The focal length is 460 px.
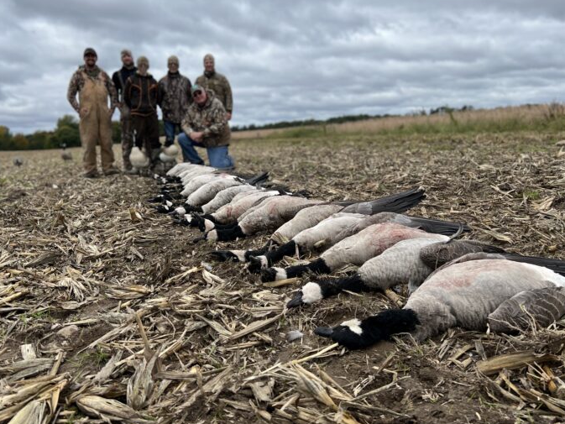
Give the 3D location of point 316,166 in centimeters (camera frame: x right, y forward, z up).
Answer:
(76, 1005, 100)

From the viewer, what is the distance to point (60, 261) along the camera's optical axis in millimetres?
4556

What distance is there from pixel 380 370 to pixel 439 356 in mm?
373

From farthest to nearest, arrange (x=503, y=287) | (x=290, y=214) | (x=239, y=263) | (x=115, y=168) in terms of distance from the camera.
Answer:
(x=115, y=168)
(x=290, y=214)
(x=239, y=263)
(x=503, y=287)

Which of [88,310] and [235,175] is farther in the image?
[235,175]

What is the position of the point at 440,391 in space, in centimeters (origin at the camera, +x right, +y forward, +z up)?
(78, 228, -88)

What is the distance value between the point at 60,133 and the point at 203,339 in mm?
51890

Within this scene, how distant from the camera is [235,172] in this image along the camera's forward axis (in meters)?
9.34

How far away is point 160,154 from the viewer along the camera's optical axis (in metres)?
11.3

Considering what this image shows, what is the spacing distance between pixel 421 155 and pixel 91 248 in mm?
7906

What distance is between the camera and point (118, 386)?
249cm

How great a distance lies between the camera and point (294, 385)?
2.40m

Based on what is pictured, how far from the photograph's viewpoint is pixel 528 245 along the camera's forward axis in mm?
4072

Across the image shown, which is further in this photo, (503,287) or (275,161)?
(275,161)

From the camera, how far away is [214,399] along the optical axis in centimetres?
234

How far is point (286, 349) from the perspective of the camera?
2790 mm

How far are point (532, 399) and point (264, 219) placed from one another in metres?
3.45

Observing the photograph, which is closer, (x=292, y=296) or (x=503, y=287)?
(x=503, y=287)

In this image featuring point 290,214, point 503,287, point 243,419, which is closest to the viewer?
point 243,419

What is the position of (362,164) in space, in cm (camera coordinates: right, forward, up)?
(168, 961, 99)

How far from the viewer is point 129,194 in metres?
7.95

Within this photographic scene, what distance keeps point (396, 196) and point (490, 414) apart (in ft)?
9.77

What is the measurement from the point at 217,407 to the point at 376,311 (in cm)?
132
